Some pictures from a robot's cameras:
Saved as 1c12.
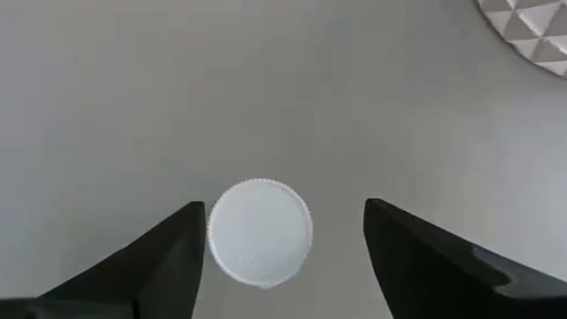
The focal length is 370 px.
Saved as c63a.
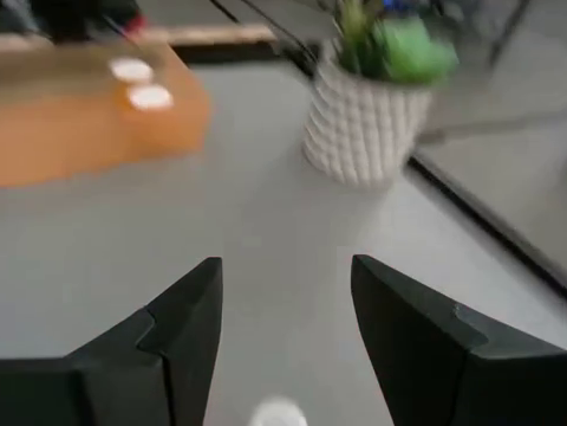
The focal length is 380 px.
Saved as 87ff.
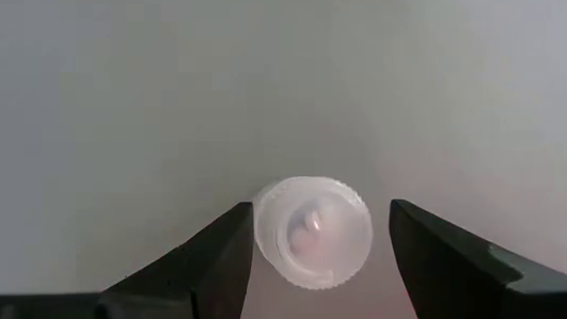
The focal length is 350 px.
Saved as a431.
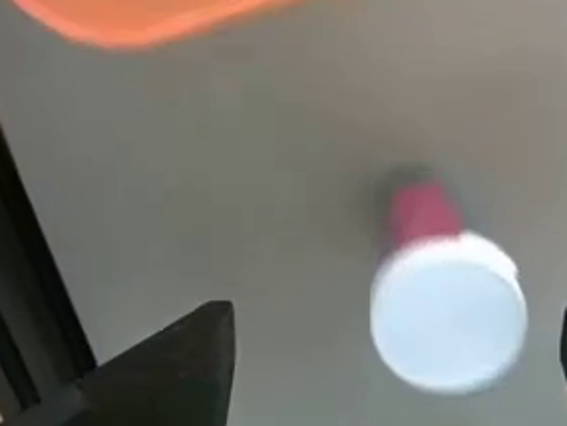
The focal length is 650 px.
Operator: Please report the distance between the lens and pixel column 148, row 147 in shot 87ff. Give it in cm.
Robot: 14.5 cm
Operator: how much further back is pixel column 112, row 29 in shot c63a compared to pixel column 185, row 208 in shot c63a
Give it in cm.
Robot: 15.9 cm
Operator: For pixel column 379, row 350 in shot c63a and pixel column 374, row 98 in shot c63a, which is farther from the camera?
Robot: pixel column 374, row 98 in shot c63a
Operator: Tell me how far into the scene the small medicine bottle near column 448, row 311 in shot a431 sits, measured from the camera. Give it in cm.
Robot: 10.9 cm
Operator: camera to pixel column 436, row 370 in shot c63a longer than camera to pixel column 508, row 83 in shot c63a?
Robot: no
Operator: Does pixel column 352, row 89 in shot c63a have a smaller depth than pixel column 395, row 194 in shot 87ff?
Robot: no
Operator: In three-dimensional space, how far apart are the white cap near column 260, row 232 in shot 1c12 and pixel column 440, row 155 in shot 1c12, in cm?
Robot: 11.0 cm
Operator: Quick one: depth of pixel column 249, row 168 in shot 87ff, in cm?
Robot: 14.9 cm
